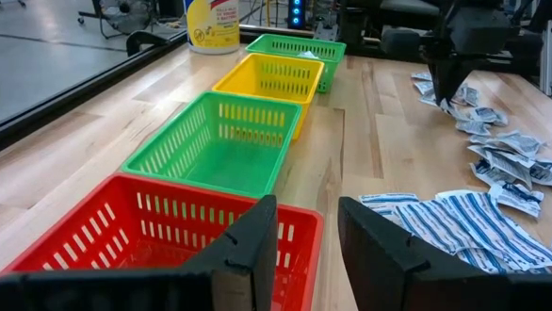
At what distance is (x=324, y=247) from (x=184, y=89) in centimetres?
37.3

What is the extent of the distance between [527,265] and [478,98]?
15.27 inches

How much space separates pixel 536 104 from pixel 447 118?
0.674 feet

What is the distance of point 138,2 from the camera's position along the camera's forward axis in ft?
9.659

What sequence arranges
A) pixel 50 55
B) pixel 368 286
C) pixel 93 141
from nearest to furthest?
pixel 368 286 → pixel 93 141 → pixel 50 55

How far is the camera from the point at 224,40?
2.147 feet

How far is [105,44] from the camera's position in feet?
8.859

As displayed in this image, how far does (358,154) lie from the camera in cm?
38.1

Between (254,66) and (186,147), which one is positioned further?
(254,66)

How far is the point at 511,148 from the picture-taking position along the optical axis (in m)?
0.377

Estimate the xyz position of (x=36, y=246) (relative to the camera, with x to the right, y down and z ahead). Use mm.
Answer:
(-143, 54, 182)

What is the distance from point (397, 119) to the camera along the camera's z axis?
45.7 cm

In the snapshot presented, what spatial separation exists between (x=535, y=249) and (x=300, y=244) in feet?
0.682

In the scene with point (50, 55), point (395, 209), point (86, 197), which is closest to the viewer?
point (86, 197)

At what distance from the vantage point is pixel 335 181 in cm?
33.7

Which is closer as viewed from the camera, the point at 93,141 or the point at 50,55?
the point at 93,141

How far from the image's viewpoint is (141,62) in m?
0.582

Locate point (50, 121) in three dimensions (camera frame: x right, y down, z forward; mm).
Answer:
(-304, -46, 413)

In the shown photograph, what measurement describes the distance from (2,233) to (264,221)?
11.90 inches

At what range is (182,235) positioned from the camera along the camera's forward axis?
24.8 cm

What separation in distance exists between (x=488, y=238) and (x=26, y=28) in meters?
3.972

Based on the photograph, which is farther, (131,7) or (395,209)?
(131,7)

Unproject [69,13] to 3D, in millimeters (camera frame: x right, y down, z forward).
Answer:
(-2323, -1592, 3444)
